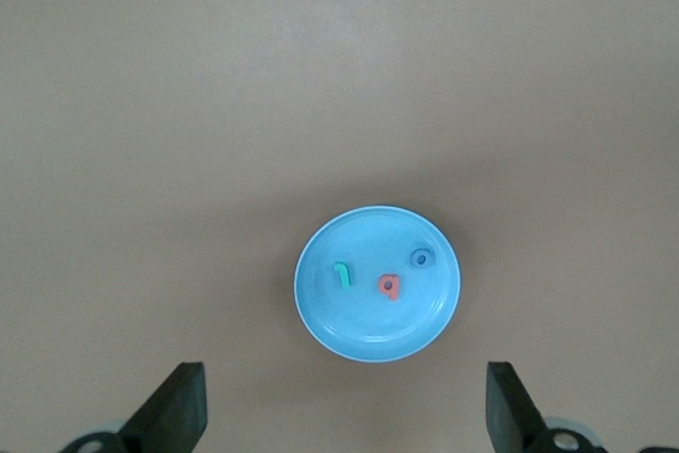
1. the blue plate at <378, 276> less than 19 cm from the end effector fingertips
No.
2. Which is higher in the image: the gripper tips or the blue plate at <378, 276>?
The blue plate at <378, 276>.
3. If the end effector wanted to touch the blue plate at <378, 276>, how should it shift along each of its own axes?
Right 1.0 cm, down 7.7 cm and forward 41.7 cm.
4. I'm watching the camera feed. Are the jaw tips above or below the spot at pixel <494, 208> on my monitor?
Below.
